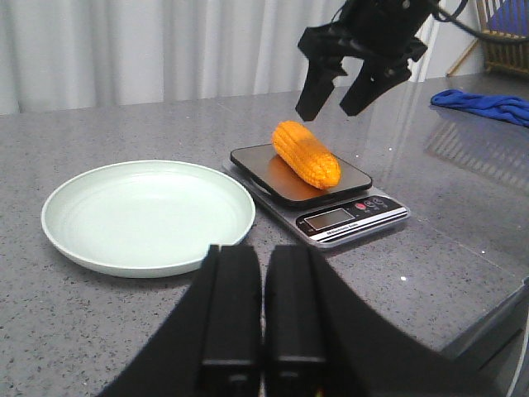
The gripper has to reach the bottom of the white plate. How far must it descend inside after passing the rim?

2 cm

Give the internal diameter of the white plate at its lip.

19 cm

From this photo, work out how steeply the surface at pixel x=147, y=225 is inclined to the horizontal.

1°

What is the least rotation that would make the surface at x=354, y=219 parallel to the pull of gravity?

88°

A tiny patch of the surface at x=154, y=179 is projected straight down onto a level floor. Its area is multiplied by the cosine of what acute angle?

23°

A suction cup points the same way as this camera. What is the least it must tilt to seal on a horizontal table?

60°

